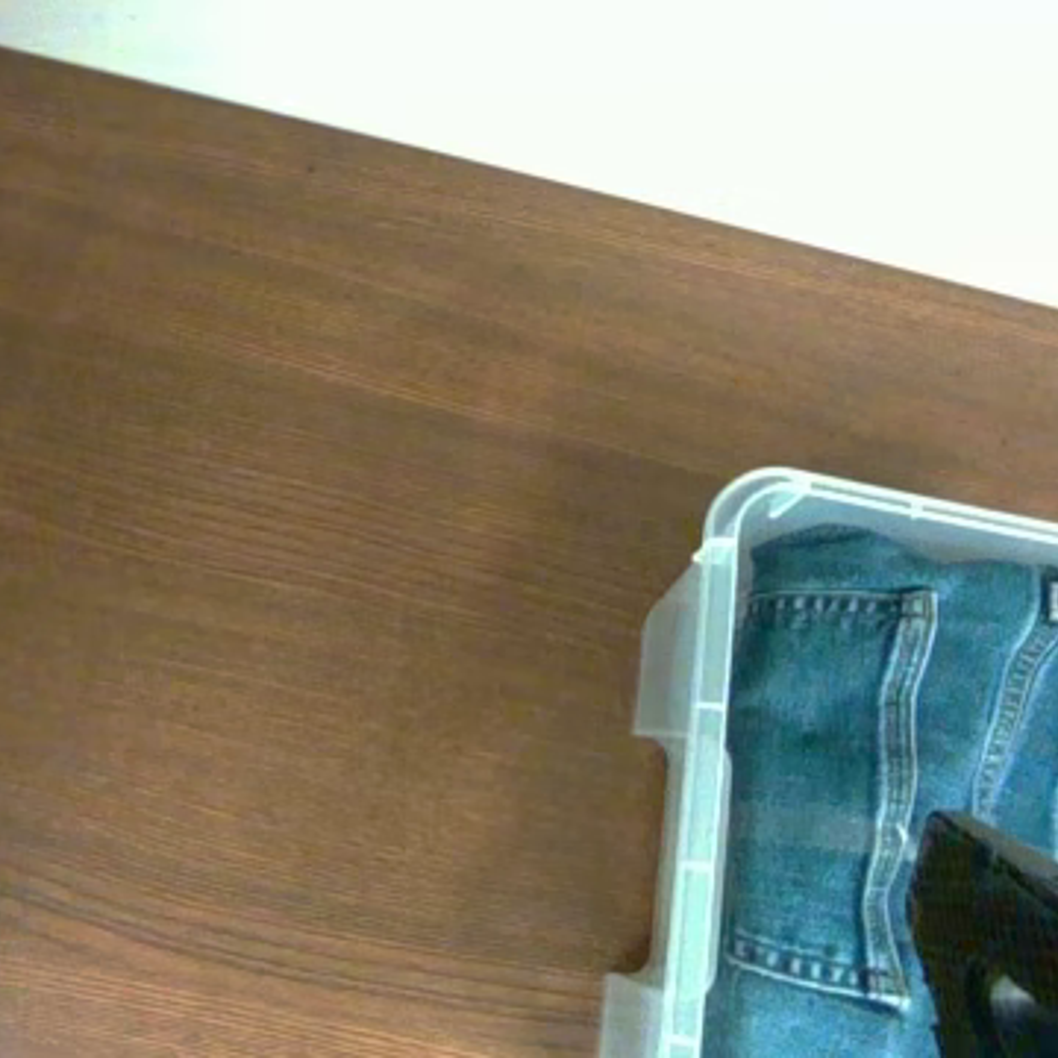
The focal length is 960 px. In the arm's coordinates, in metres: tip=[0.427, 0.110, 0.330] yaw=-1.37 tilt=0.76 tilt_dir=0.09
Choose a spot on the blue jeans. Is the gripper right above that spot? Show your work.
Blue jeans: at (991, 689)
Spot straight below the gripper: (367, 837)
Offset right in the image ≈ 0.220 m
Offset up in the image ≈ 0.052 m
Image right, in the arm's axes = (cos(yaw), sin(yaw)) = (cos(-1.37), sin(-1.37)) = (0.199, -0.980)
Image up, in the arm's axes = (-sin(yaw), cos(yaw)) = (0.980, 0.199)
Move = offset right * image right + offset up * image up = 0.220 * (0.199, -0.980) + 0.052 * (0.980, 0.199) = (0.095, -0.205) m
Goal = tip + move = (0.427, 0.110) + (0.095, -0.205) = (0.522, -0.095) m
Length of the move = sqrt(0.095^2 + (-0.205)^2) = 0.226 m
Lined up (within 0.02 m)? 0.226 >= 0.02, so no
